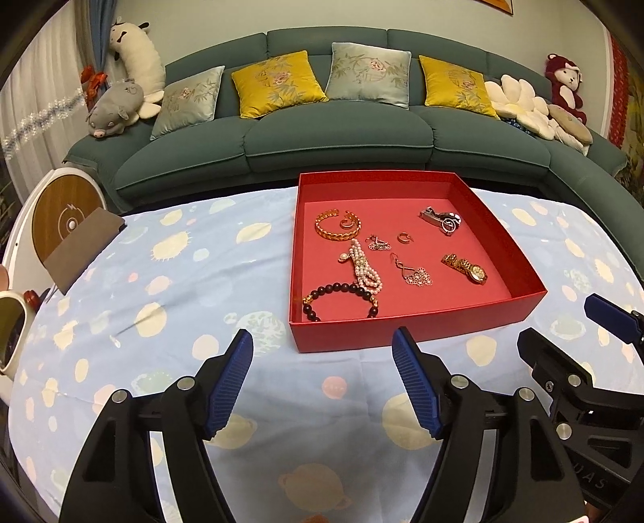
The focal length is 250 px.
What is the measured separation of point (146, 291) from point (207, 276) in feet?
0.302

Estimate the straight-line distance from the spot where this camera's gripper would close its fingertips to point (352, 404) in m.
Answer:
0.081

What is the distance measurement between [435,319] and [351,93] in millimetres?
1204

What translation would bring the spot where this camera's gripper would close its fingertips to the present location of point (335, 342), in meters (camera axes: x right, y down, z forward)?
(0.009, 0.022, 0.060)

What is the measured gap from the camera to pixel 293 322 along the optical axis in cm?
16.8

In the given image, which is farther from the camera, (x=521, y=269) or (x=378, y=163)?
(x=378, y=163)

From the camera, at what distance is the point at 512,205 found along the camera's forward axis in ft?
1.148

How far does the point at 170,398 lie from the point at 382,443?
152 millimetres

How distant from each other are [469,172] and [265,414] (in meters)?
1.072

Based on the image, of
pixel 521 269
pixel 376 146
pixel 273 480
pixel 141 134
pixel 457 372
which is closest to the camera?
pixel 273 480

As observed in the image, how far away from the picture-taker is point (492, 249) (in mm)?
258

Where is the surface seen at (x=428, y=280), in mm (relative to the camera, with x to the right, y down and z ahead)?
(112, 11, 249)

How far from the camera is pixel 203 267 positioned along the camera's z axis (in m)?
0.285

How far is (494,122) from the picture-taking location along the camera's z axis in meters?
0.813

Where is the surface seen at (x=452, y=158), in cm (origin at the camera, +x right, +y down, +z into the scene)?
(49.5, -42.9, 79.7)

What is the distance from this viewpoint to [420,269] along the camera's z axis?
10.22 inches

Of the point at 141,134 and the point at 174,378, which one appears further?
the point at 141,134

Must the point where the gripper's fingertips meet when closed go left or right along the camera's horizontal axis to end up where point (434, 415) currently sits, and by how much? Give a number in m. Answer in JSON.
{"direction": "right", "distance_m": 0.034}

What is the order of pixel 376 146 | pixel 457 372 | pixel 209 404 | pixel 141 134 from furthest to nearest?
pixel 141 134 → pixel 376 146 → pixel 457 372 → pixel 209 404

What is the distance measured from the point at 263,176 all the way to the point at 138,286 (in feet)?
2.424

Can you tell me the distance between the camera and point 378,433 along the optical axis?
152 mm

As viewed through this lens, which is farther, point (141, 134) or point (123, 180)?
point (141, 134)

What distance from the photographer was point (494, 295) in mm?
227

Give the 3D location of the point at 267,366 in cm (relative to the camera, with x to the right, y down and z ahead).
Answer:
(-4.7, 8.1, 19.7)

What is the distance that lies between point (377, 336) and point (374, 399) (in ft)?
0.167

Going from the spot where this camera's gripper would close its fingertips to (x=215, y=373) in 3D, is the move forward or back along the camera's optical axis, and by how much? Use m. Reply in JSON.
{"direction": "back", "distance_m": 0.052}

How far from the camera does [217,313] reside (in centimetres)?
23.8
